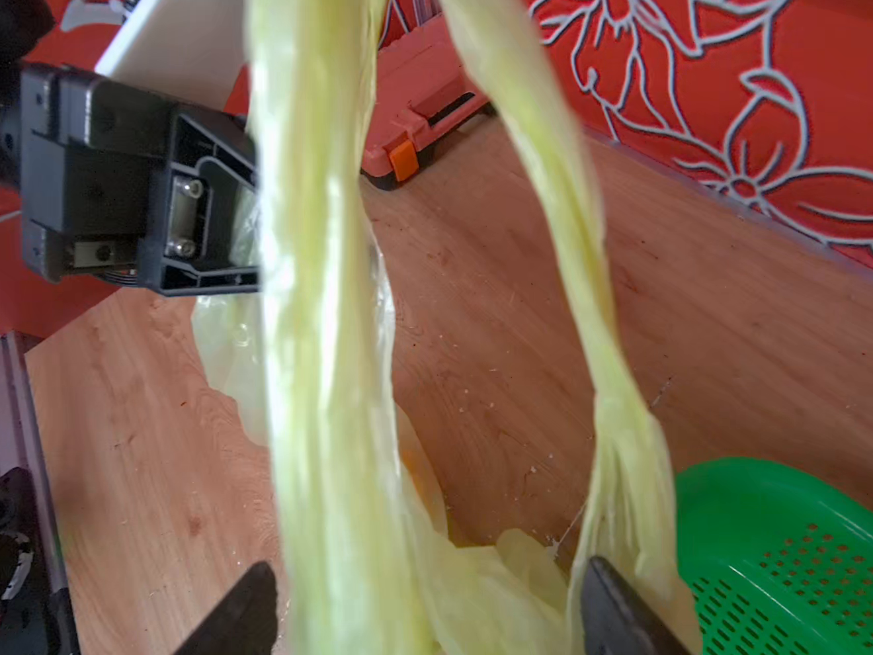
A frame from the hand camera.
**What's the straight-line gap from fingertip to the green basket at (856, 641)? Answer in a sentence.**
I estimate 33.5 cm.

